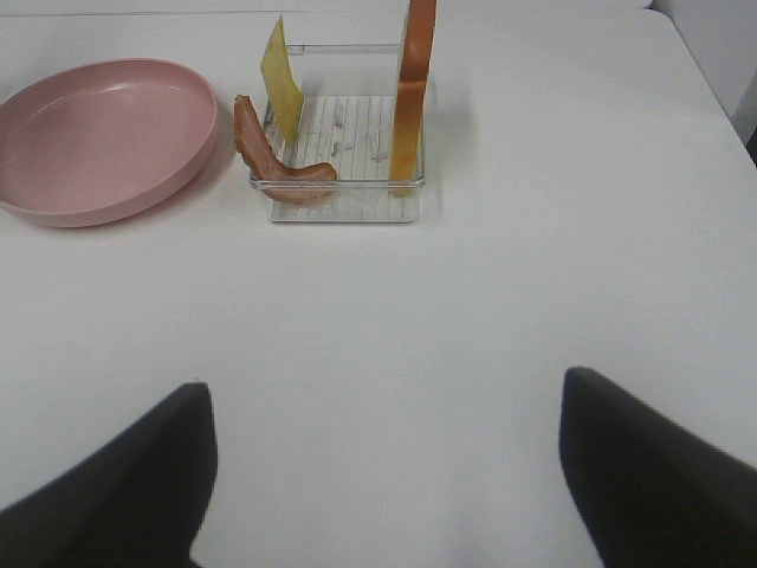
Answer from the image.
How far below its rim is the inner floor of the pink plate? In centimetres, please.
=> 2.3
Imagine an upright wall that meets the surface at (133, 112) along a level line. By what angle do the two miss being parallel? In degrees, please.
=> 89
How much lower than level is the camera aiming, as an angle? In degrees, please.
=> 53
